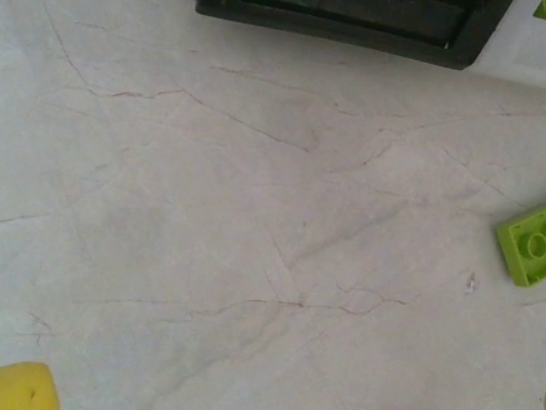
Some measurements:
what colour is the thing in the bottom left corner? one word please yellow
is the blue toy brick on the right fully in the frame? the toy brick on the right is green, not blue, and it's cut off by the edge of the frame.
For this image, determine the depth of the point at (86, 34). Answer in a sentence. Relative to the camera, the point at (86, 34) sits at a depth of 194 mm.
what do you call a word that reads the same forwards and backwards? it's called a palindrome.
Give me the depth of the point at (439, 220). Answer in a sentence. Measured from the camera, the point at (439, 220) is 235 mm away.
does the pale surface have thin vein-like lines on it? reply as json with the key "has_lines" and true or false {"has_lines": true}
